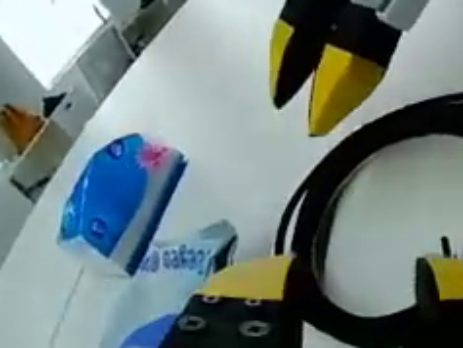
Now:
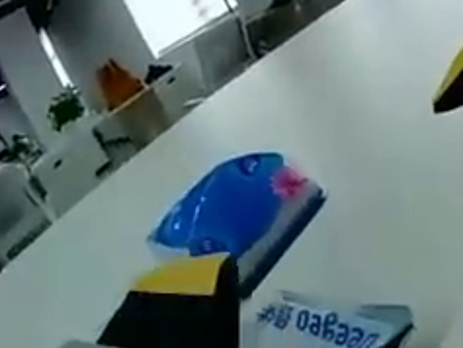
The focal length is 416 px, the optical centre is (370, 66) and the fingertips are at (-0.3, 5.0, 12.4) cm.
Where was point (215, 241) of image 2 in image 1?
[102, 221]
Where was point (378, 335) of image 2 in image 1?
[210, 250]
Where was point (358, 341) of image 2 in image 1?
[201, 261]
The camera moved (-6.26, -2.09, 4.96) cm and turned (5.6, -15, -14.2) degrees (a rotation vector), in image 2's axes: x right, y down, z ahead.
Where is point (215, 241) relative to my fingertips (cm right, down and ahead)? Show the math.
Match in image 1: (102, 221)
Lens distortion: too large to triangulate
Estimated depth ≈ 27.5 cm
Right of the camera ≈ -11.6 cm
Down from the camera ≈ 13.0 cm
Offset = (right, down, depth) - fingertips = (-11.6, 13.0, 27.5) - (-0.3, 5.0, 12.4) = (-11.3, 8.0, 15.1) cm
Is that point where the fingertips would close? no
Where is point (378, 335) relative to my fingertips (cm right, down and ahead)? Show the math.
Match in image 1: (210, 250)
Lens distortion: too large to triangulate
Estimated depth ≈ 16.4 cm
Right of the camera ≈ 0.3 cm
Down from the camera ≈ 12.5 cm
Offset = (right, down, depth) - fingertips = (0.3, 12.5, 16.4) - (-0.3, 5.0, 12.4) = (0.6, 7.5, 4.0) cm
Is that point where the fingertips would close? no
